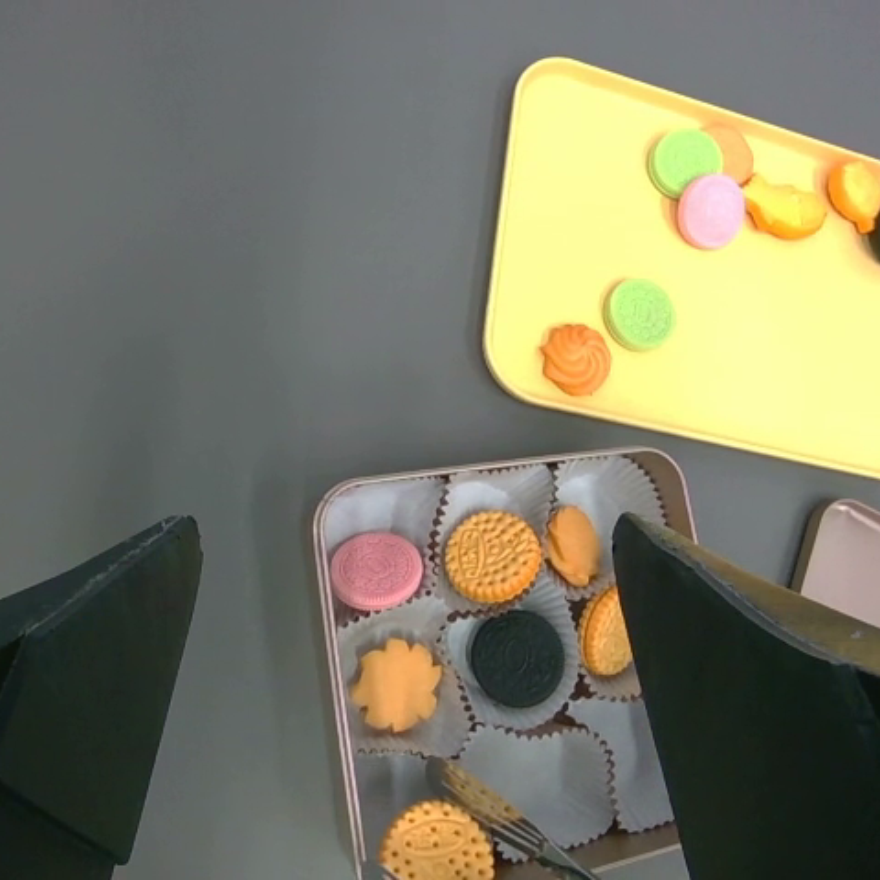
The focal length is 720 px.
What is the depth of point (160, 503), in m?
0.34
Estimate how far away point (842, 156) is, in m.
0.48
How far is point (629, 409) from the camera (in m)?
0.41
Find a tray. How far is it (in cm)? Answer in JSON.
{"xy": [759, 349], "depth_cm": 44.4}
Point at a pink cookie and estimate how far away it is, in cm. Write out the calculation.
Location: (376, 569)
Opposite edges: (330, 572), (422, 572)
Span in the image = 422 - 330 = 92 px
Actual span ≈ 4.4 cm
Distance from the camera = focal length * actual span / span in the image = 720 * 4.4 / 92 = 34.4 cm
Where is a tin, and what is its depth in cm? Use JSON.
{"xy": [323, 550], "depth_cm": 33.1}
